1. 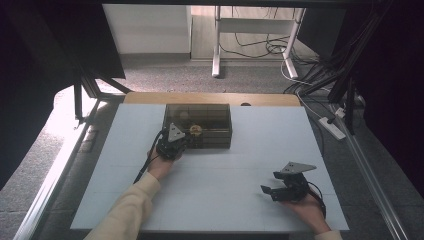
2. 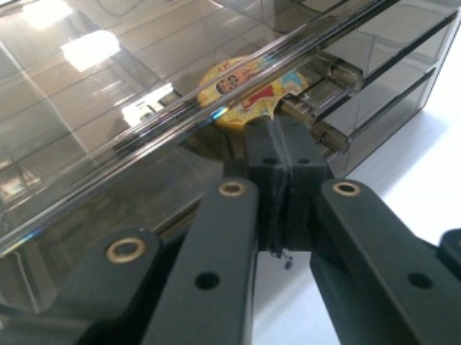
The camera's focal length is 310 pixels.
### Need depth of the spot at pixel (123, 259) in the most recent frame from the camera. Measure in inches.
Approximately 2.4 inches.

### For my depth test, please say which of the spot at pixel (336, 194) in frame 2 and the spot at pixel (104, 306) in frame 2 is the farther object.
That's the spot at pixel (336, 194) in frame 2.

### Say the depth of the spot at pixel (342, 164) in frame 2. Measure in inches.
The spot at pixel (342, 164) in frame 2 sits about 6.6 inches away.

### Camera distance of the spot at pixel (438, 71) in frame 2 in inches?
Approximately 7.1 inches.

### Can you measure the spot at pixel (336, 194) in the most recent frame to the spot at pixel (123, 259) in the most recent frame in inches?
Roughly 2.0 inches in a straight line.

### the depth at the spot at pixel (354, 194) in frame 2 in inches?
About 3.0 inches from the camera.

